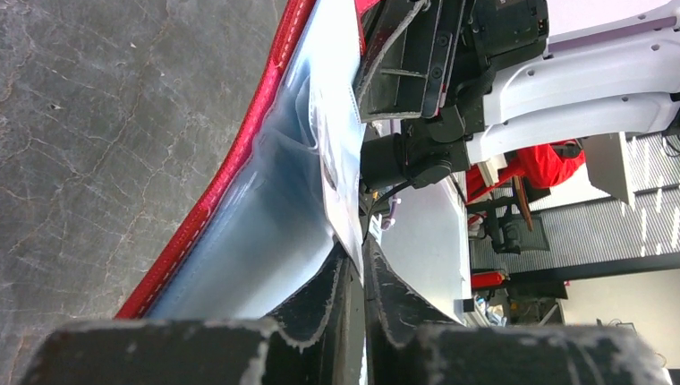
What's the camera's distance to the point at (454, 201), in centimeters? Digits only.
94.5
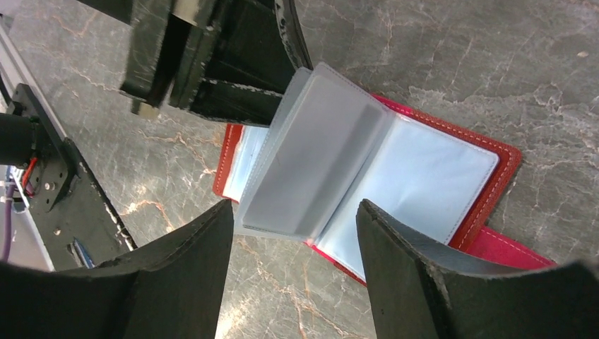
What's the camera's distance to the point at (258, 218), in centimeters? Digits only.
16.1
